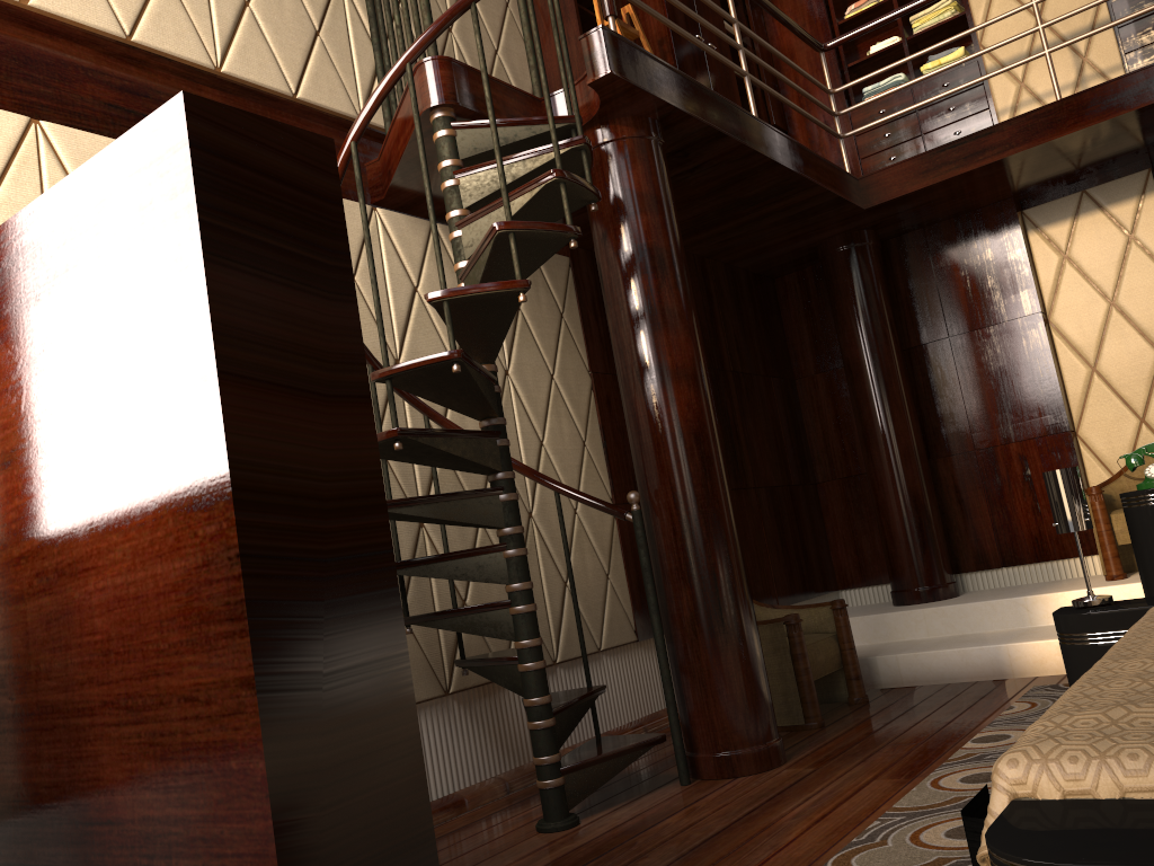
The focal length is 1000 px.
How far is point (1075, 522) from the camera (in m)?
2.788
